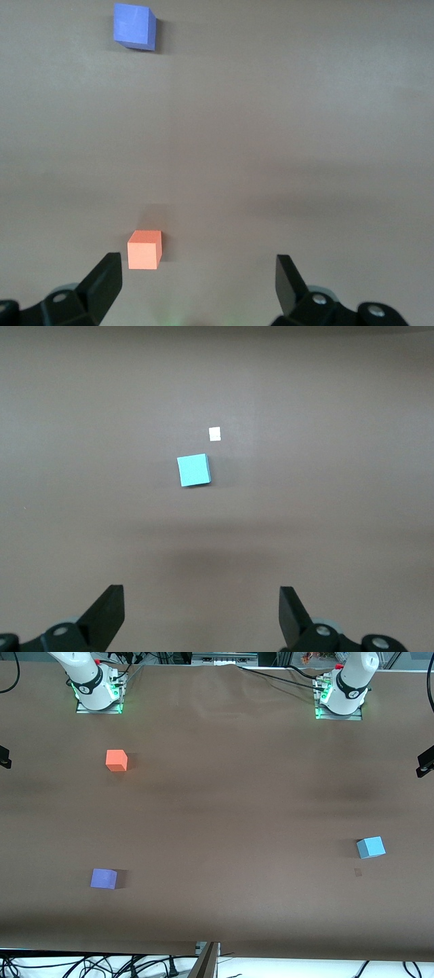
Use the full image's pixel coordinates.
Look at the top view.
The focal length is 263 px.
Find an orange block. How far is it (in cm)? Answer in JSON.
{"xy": [144, 250], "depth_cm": 55.3}
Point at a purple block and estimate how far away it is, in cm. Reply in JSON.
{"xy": [134, 26], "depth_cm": 45.5}
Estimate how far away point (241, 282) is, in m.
0.64
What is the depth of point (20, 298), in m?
0.63
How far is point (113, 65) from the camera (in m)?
0.52
